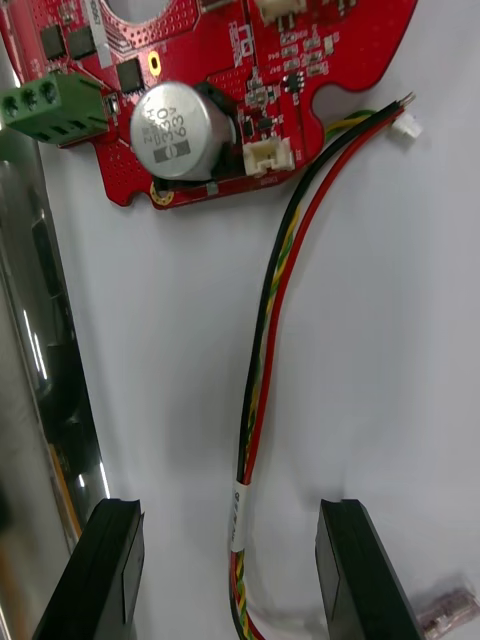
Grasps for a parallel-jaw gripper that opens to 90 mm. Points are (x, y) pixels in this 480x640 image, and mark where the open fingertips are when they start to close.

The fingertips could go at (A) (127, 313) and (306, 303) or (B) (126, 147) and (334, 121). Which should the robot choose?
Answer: B

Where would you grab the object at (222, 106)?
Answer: [[209, 22], [230, 233]]

